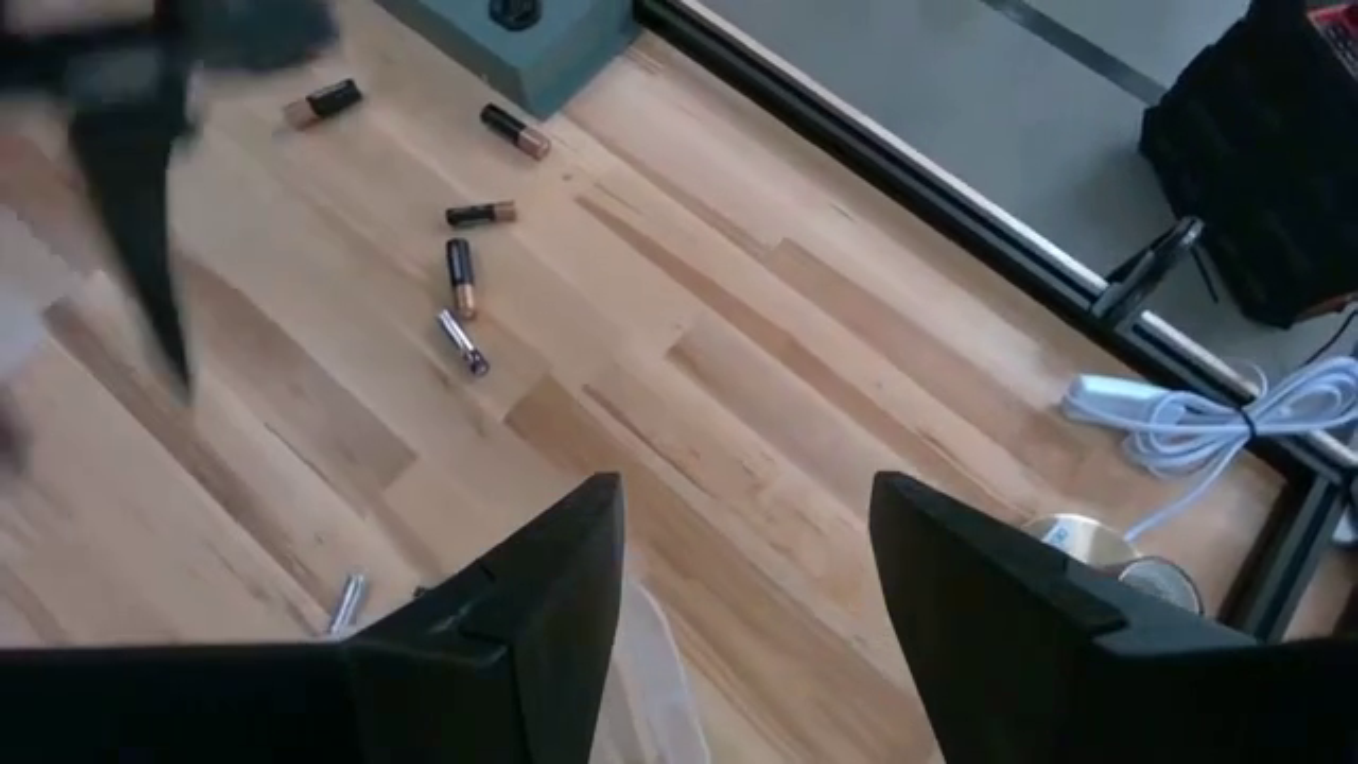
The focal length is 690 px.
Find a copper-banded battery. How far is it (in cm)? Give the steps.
Location: (535, 145)
Opposite edges: (481, 112), (549, 152)
Apparent span = √((549 - 481)² + (152 - 112)²) = 79 px
Actual span ≈ 5.3 cm
Distance from the camera = focal length × actual span / apparent span = 690 × 5.3 / 79 = 46.3 cm
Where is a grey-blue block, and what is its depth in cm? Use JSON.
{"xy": [540, 62], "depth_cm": 43.6}
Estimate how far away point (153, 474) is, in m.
0.375
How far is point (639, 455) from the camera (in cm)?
39.4
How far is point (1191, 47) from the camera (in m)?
1.728
